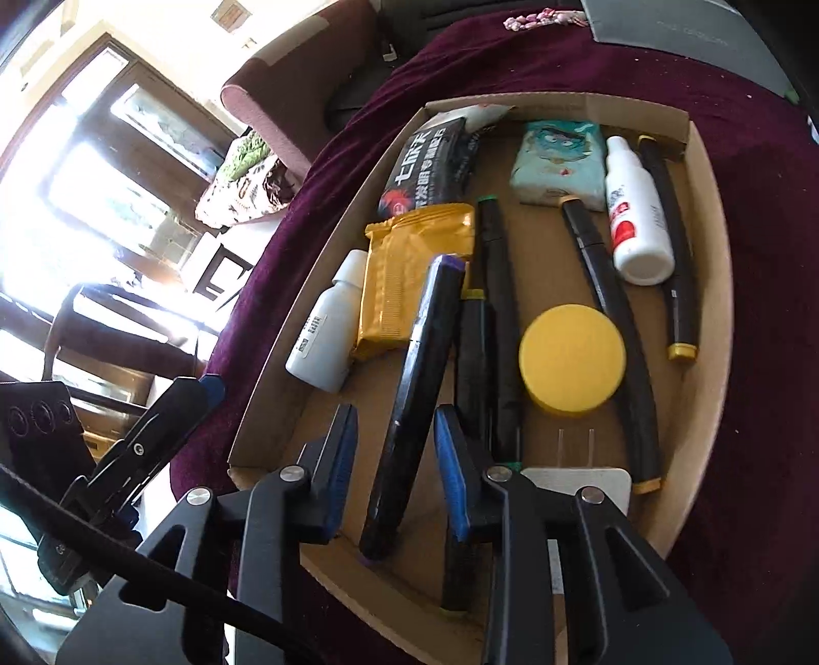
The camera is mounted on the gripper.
Would carrying the black packet seen at (x=430, y=169) to the round yellow lid move it farther from the camera or closer to the camera?
Answer: closer
Which way, left or right, should the pale blue pouch be dragged across the image to reach the purple cap seen at (x=420, y=379)?
Answer: left
Compared with the round yellow lid, is the purple cap seen at (x=420, y=379) on the right or the left in the picture?
Answer: left
to bring the round yellow lid to the gold packet seen at (x=410, y=276), closer to camera or farther from camera?
Answer: farther
Can you tell me if the black packet seen at (x=430, y=169) is right or left of the round yellow lid in this shot?
Answer: left
i want the round yellow lid seen at (x=572, y=358) where the white bottle seen at (x=328, y=328) is. how far left/right, up/down and forward/back in camera terms?
Answer: 3.6 inches left / 0.5 inches up / 2.1 inches forward
